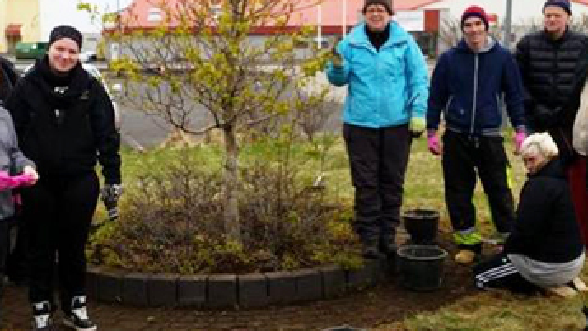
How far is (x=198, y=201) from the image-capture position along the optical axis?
5.82 meters

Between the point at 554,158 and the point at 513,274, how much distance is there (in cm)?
87

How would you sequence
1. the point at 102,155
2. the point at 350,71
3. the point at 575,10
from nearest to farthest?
1. the point at 102,155
2. the point at 350,71
3. the point at 575,10

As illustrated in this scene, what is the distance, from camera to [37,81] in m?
4.25

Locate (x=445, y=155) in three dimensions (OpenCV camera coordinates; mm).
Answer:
(1158, -77, 6000)

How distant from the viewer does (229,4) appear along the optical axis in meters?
5.07

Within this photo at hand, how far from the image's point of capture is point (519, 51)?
5709 millimetres

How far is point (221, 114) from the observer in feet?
16.7

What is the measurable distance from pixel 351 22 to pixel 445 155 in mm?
36775

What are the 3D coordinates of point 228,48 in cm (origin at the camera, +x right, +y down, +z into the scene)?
(-42, -74, 489)

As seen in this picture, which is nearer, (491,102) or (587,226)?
(587,226)

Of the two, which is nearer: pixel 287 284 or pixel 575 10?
pixel 287 284

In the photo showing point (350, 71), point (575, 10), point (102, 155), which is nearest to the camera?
point (102, 155)

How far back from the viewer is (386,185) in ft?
18.2

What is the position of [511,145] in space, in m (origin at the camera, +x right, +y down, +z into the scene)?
(3.23, -0.30, 11.70)

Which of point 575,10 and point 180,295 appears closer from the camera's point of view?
point 180,295

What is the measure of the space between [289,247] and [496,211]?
1.82m

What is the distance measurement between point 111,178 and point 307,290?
1.46 m

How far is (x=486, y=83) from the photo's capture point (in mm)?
5780

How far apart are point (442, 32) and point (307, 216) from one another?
73.4 feet

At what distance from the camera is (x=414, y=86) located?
216 inches

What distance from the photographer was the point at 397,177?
18.1ft

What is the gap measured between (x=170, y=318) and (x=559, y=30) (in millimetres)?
3271
